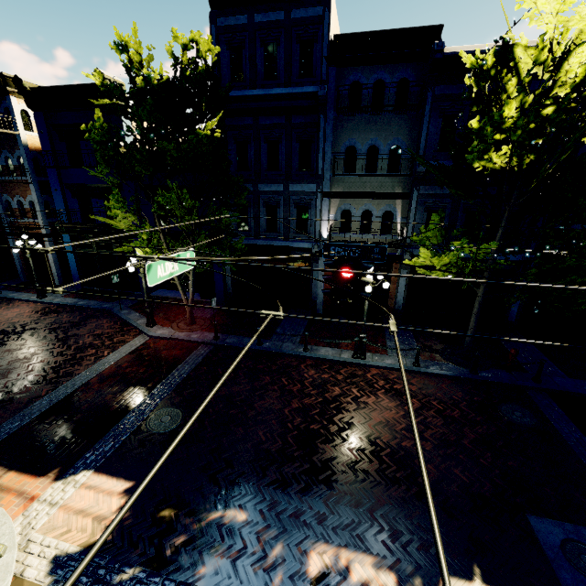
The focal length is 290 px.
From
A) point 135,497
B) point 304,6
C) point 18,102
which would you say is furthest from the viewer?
point 18,102

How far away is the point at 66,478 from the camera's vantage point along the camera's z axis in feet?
22.3

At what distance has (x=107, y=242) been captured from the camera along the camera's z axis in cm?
1764

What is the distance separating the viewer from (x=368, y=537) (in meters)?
5.75

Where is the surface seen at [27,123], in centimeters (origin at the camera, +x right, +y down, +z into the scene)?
(-1569, -1005, 1734)

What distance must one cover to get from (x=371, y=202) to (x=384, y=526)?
12.2 meters

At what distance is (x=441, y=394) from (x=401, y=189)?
8.94 m

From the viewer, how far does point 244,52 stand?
13.1 m

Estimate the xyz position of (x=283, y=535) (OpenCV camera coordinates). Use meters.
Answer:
(-0.19, 4.77, 5.77)

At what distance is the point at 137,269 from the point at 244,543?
51.9ft

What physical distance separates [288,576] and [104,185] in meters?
18.8

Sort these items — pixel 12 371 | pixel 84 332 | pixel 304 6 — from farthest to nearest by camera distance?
1. pixel 84 332
2. pixel 304 6
3. pixel 12 371

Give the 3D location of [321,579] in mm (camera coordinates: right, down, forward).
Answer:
(504, 5005, 5125)

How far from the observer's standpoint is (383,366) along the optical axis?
11125mm

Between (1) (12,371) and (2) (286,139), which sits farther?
(2) (286,139)

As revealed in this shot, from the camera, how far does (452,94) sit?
458 inches

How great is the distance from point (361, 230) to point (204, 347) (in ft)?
30.4

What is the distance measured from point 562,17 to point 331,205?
937cm

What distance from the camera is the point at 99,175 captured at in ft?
38.2

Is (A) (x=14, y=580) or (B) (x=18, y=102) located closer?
(A) (x=14, y=580)

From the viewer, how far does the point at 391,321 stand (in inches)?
122

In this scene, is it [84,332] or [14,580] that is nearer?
[14,580]

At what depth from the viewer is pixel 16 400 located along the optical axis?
9250 millimetres
